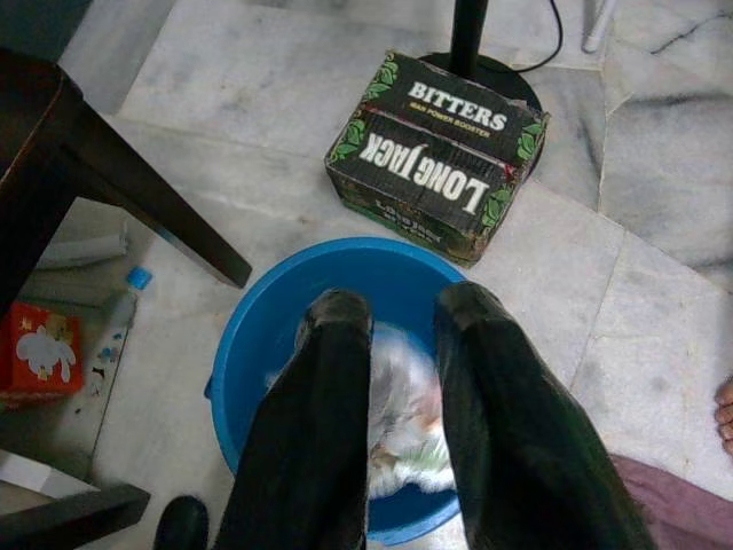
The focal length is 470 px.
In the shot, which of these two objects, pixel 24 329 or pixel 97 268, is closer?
pixel 24 329

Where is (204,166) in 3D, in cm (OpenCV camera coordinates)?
(-26.5, -17.2, 76.2)

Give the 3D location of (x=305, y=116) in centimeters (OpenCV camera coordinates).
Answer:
(-10.2, -26.0, 77.8)

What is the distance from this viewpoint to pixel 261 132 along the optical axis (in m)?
0.774

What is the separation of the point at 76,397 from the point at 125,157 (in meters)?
0.445

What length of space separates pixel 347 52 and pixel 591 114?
1.375 ft

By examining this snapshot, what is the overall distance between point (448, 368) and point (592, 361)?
63.1 cm

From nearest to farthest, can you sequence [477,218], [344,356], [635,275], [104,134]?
[344,356] → [104,134] → [477,218] → [635,275]

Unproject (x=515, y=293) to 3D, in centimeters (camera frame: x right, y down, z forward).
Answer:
(21.3, 3.2, 66.5)

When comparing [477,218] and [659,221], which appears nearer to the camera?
[477,218]

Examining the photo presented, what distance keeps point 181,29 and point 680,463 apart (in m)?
1.036

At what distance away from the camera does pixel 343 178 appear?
599mm

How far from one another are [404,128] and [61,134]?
1.252 ft

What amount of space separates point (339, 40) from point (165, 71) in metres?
0.312

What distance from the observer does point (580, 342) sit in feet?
2.101

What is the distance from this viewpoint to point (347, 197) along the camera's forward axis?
673mm

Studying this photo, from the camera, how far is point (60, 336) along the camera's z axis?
0.656 meters

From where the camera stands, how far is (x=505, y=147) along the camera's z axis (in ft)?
1.850

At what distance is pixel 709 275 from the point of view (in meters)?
0.654

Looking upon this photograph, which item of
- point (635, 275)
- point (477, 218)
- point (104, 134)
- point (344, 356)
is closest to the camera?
point (344, 356)

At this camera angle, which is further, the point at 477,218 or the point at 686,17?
the point at 686,17

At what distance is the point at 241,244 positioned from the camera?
0.719m

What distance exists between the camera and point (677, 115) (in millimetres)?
727
